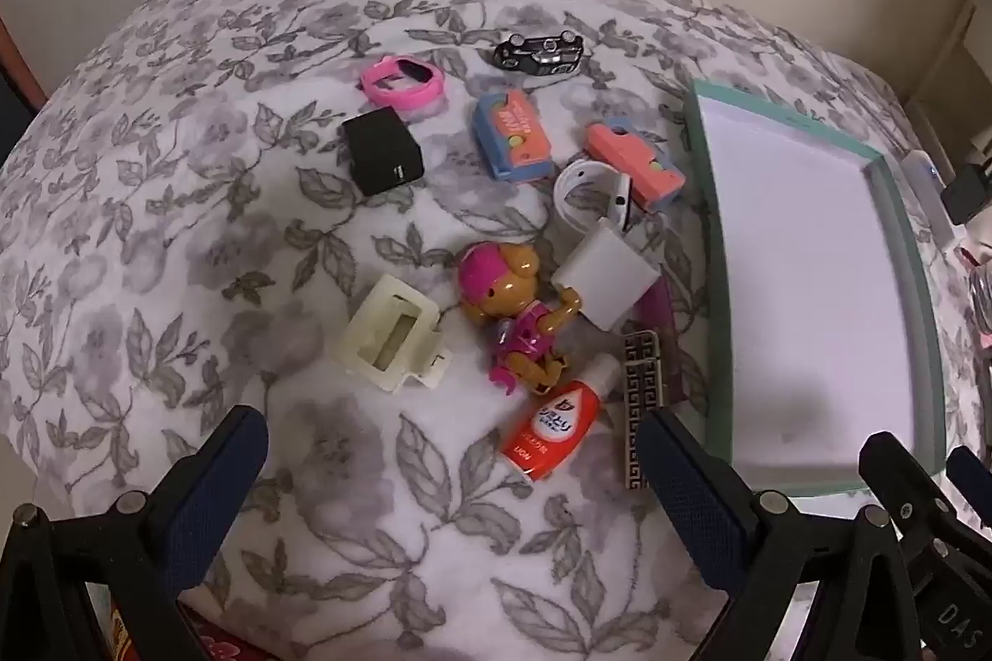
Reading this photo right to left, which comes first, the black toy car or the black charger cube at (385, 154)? the black toy car
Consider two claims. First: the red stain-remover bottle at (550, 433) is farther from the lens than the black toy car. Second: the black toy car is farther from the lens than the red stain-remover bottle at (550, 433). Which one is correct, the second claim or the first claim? the second claim
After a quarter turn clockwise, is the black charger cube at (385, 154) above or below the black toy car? above
